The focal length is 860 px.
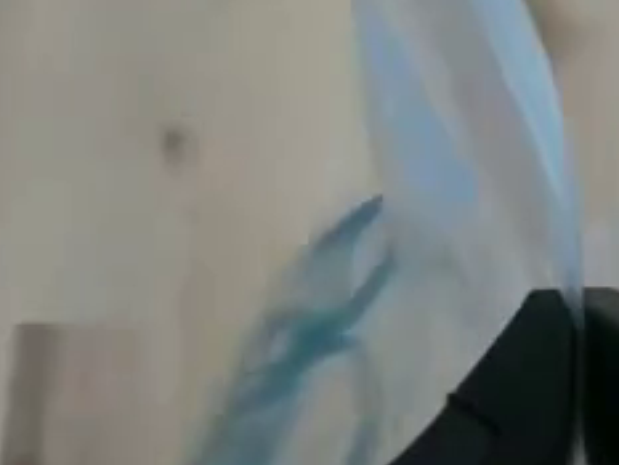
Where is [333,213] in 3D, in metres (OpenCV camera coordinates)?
(0.009, -0.007, 0.295)

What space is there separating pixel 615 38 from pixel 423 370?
0.174 metres

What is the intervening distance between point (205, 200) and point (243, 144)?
23 mm

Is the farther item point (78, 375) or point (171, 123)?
point (171, 123)

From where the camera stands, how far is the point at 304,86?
30.4cm

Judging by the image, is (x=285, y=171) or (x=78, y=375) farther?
(x=285, y=171)

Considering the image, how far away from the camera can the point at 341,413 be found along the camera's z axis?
0.914 ft

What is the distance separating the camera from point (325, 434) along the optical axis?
0.276m

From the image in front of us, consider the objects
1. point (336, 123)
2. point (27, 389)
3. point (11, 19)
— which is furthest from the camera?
point (336, 123)

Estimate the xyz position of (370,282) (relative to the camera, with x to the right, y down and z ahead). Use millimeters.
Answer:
(21, 17, 293)

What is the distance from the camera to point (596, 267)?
0.323 m

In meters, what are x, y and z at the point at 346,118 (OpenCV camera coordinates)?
(0.014, -0.040, 0.306)

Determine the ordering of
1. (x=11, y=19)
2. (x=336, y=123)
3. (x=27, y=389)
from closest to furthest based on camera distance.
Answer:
(x=27, y=389) → (x=11, y=19) → (x=336, y=123)

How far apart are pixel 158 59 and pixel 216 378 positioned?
0.103m

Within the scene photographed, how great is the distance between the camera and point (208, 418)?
10.50 inches

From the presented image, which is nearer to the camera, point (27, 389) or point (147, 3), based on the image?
point (27, 389)

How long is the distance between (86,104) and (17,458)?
103mm

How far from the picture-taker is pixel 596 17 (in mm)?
356

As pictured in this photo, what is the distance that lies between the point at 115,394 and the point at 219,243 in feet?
0.175

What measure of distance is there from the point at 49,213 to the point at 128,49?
5.9 cm

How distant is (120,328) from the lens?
0.874 ft

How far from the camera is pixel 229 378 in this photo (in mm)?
271

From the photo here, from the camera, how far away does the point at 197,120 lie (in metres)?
0.289
